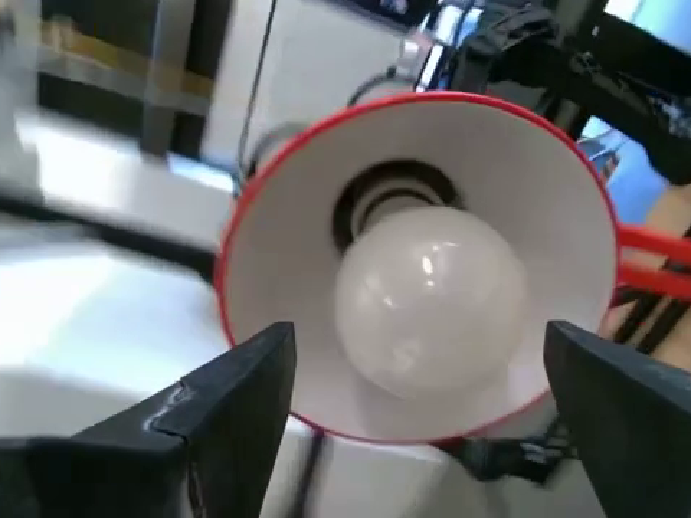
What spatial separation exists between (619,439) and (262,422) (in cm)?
6.2

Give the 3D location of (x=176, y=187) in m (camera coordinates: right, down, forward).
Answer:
(-1.159, -0.491, 3.302)

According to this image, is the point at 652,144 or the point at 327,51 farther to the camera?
the point at 327,51

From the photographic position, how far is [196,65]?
9.493 feet

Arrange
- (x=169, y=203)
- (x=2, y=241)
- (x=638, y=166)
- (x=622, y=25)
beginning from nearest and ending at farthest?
1. (x=2, y=241)
2. (x=622, y=25)
3. (x=638, y=166)
4. (x=169, y=203)

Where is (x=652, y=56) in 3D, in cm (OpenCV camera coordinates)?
(56.2, -37.1, 80.8)

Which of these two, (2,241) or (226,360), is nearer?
(226,360)

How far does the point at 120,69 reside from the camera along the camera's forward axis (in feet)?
9.539

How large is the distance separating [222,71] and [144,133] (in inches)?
27.51

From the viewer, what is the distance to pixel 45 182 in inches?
128.72

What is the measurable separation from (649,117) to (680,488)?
614 millimetres

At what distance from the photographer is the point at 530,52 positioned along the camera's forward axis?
0.537m

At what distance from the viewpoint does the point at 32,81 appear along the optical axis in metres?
3.029

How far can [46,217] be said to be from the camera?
0.606 metres

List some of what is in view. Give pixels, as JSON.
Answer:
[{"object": "lightbulb", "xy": [426, 308]}]

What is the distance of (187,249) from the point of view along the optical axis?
0.632m

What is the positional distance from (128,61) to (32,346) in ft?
5.663

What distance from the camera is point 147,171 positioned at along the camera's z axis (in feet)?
10.718
